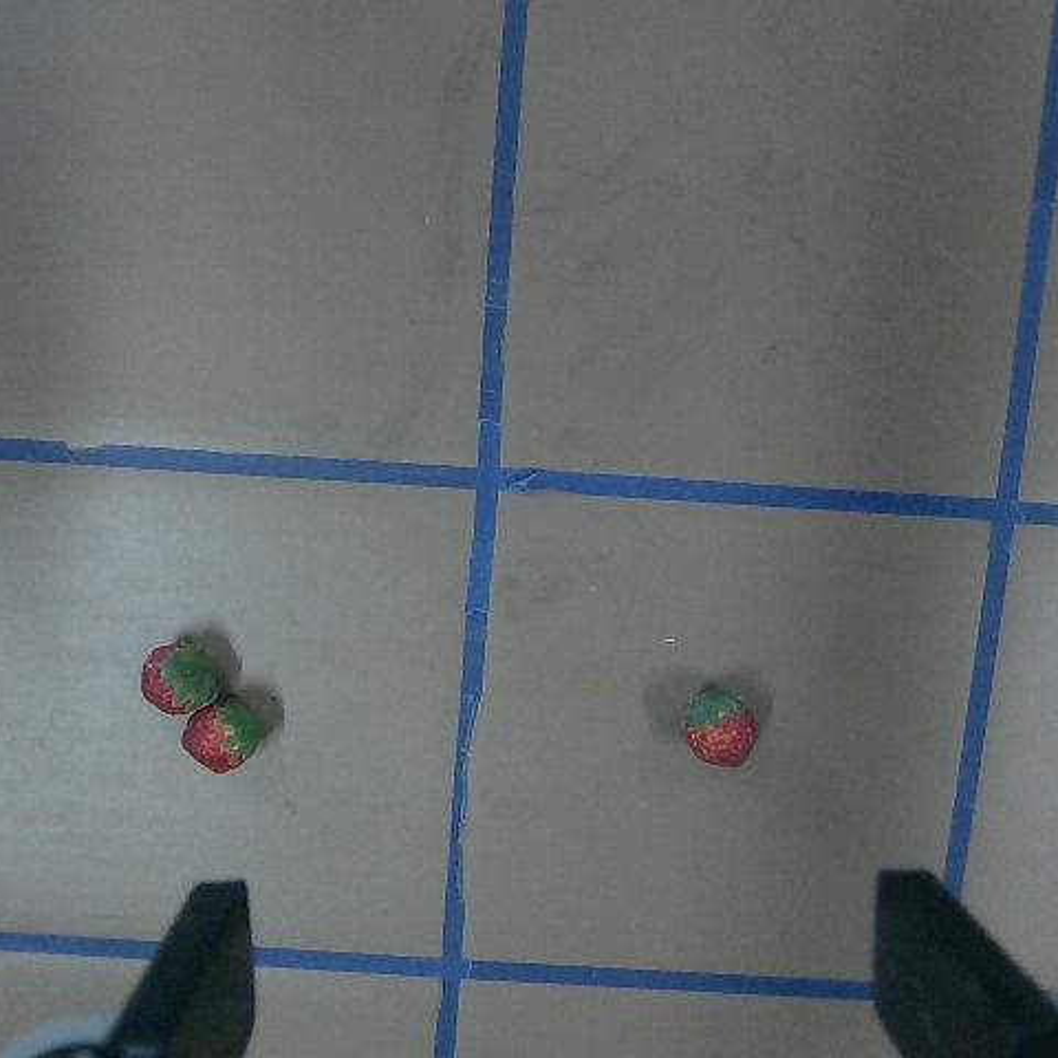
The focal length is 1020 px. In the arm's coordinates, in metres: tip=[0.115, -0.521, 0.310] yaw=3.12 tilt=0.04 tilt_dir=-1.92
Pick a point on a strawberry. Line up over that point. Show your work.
Strawberry: pixel (719, 717)
Spot straight below the gripper: (504, 611)
Error right in the image ~ 0.093 m
Error up in the image ~ -0.046 m
Image right, in the arm's axes = (cos(yaw), sin(yaw)) = (cos(3.12), sin(3.12)) = (-1.000, 0.022)
Image up, in the arm's axes = (-sin(yaw), cos(yaw)) = (-0.022, -1.000)
Move = error right * image right + error up * image up = 0.093 * (-1.000, 0.022) + (-0.046) * (-0.022, -1.000) = (-0.092, 0.048) m
Target = tip + move = (0.115, -0.521) + (-0.092, 0.048) = (0.023, -0.473) m
Distance to move = sqrt((-0.092)**2 + 0.048**2) = 0.104 m
Lined up before moving (within 0.02 m)? 0.104 >= 0.02, so no
